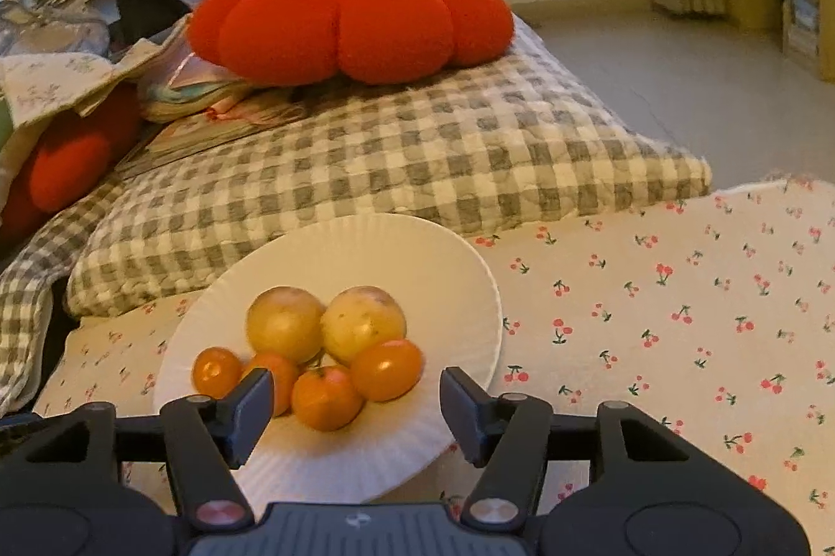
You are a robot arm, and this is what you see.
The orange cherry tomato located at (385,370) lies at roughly 22.9 centimeters from the camera.
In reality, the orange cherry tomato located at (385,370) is 3.9 centimeters wide.
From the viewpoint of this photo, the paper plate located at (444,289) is 26.7 centimeters away.
